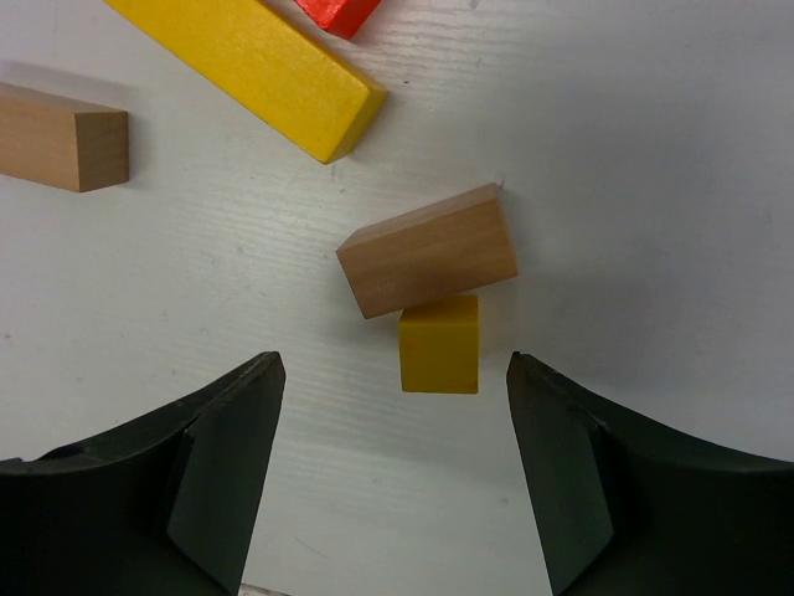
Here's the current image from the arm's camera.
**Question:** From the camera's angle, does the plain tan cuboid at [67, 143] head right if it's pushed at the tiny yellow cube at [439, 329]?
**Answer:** Yes.

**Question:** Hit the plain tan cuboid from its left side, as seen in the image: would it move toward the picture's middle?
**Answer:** Yes.

